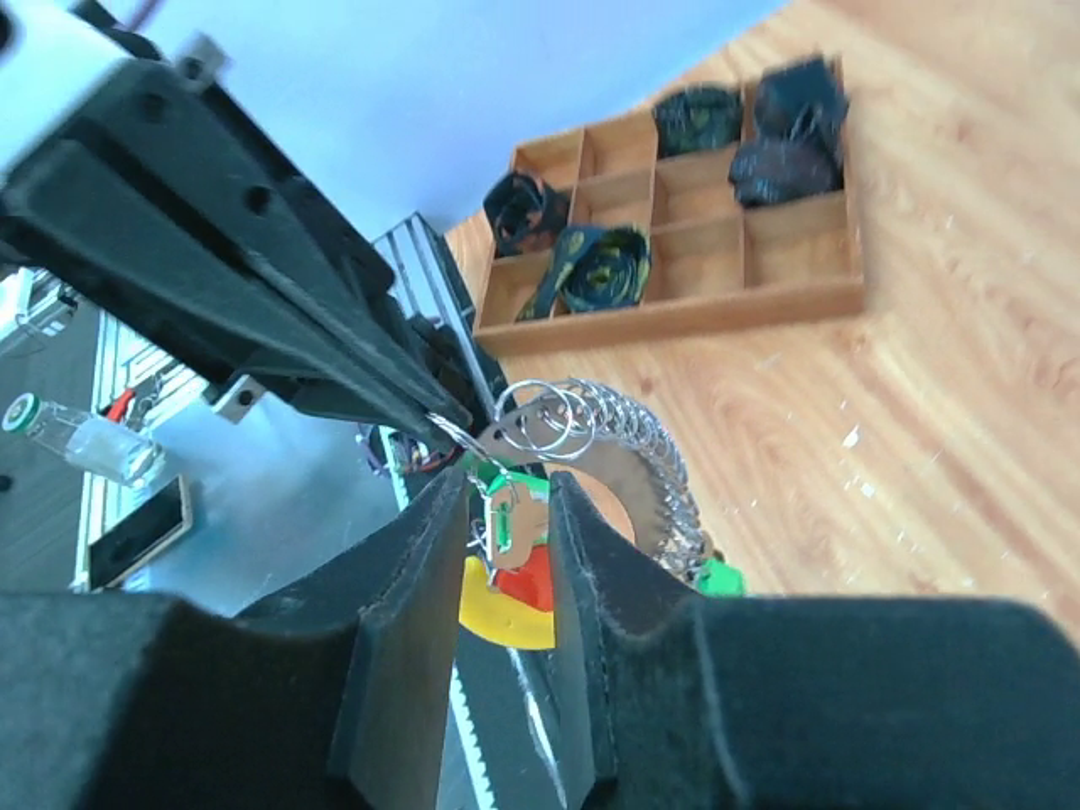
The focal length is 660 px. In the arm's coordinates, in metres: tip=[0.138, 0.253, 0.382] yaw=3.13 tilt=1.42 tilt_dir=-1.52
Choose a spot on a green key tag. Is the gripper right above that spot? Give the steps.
Green key tag: pixel (515, 522)
Spot straight below the gripper: (750, 686)
Error right in the picture: about -0.017 m
Error up in the picture: about 0.007 m
Picture right, in the arm's axes = (cos(yaw), sin(yaw)) = (cos(3.13), sin(3.13)) = (-1.000, 0.012)
Picture up, in the arm's axes = (-sin(yaw), cos(yaw)) = (-0.012, -1.000)
Move = error right * picture right + error up * picture up = -0.017 * (-1.000, 0.012) + 0.007 * (-0.012, -1.000) = (0.017, -0.007) m
New position = tip + move = (0.138, 0.253) + (0.017, -0.007) = (0.155, 0.246) m
Distance to move = sqrt(0.017^2 + (-0.007)^2) = 0.018 m
Lined up (within 0.02 m)? 0.018 < 0.02, so yes
